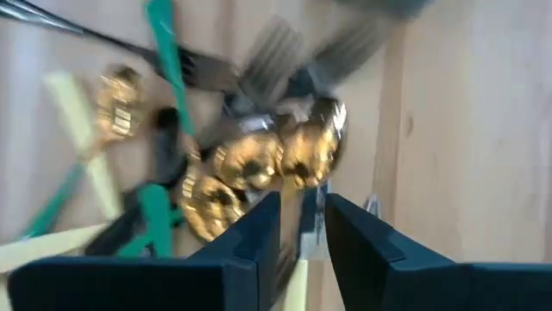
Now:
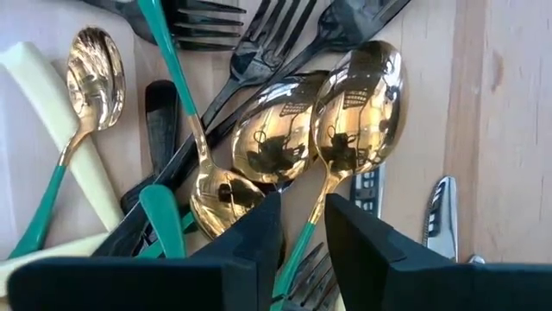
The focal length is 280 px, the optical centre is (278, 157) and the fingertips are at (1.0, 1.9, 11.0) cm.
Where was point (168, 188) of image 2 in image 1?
[164, 189]
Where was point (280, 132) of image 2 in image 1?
[254, 152]
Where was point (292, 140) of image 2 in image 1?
[262, 159]
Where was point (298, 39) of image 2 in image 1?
[275, 88]
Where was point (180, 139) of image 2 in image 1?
[178, 152]
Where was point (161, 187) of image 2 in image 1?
[159, 188]
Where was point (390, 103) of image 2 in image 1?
[336, 140]
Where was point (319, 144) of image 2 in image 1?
[281, 163]
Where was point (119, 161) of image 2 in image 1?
[127, 165]
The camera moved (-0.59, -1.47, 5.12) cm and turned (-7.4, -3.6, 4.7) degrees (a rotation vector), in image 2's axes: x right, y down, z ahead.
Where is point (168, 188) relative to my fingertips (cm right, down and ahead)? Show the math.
In image 1: (164, 189)
Lens distortion: small
With the camera's turn undone = (164, 189) rotated by (7.4, 3.6, -4.7) degrees = (186, 161)
Shift in y = 161 - 188 = -27 px
Pixels from centre = 161 - 157 = 4 px
Depth = (focal length * move down - pixels from centre * move ahead) / shift = (280 * (-1.47) - 4 * 5.12) / (-27) = (-411.6 - 20.48) / (-27) = -432.08 / (-27) = 16.0 cm
Right of the camera = (x - centre x) * depth / focal length = (168 - 278) * 16.0 / 280 = -6.3 cm
Down from the camera = (y - centre y) * depth / focal length = (188 - 157) * 16.0 / 280 = 1.8 cm
Offset = (right, down, depth) - fingertips = (-6.3, 1.8, 16.0) - (1.0, 1.9, 11.0) = (-7.3, -0.1, 5.0) cm
Is that point where the fingertips would close? no
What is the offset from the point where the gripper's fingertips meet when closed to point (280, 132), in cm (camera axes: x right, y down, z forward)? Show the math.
In image 1: (254, 152)
Lens distortion: small
With the camera's turn undone = (254, 152) rotated by (7.4, 3.6, -4.7) degrees = (270, 117)
Shift in y = 117 - 132 = -15 px
Pixels from centre = 117 - 157 = -40 px
Depth = (focal length * move down - pixels from centre * move ahead) / shift = (280 * (-1.47) - (-40) * 5.12) / (-15) = (-411.6 - (-204.8)) / (-15) = -206.8 / (-15) = 13.8 cm
Right of the camera = (x - centre x) * depth / focal length = (280 - 278) * 13.8 / 280 = 0.1 cm
Down from the camera = (y - centre y) * depth / focal length = (132 - 157) * 13.8 / 280 = -1.2 cm
Offset = (right, down, depth) - fingertips = (0.1, -1.2, 13.8) - (1.0, 1.9, 11.0) = (-0.9, -3.1, 2.8) cm
Is that point where the fingertips would close? no
